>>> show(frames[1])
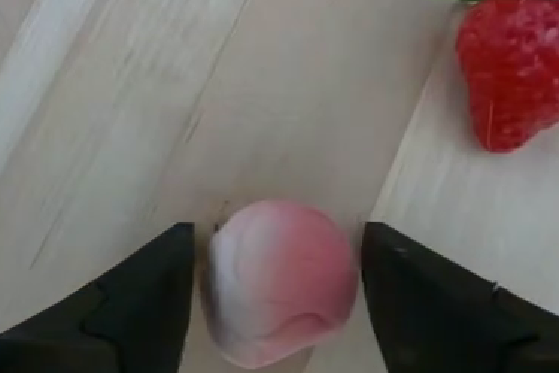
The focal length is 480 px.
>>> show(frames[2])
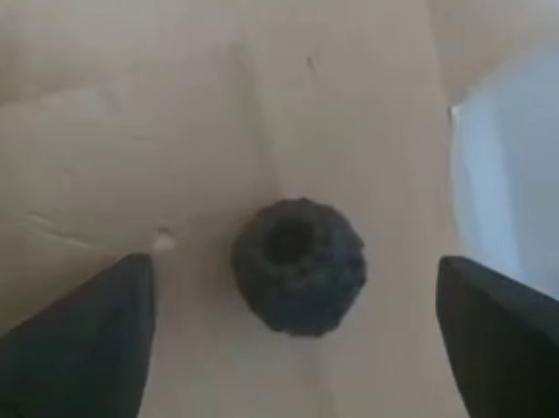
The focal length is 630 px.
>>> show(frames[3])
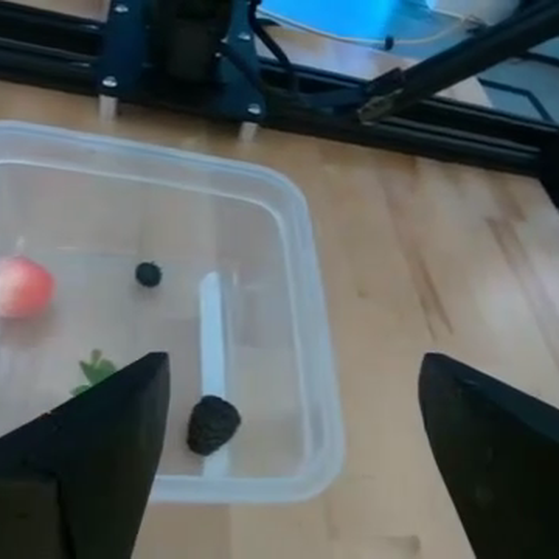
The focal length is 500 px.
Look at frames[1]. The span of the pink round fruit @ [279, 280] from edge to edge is 1.3 inches.
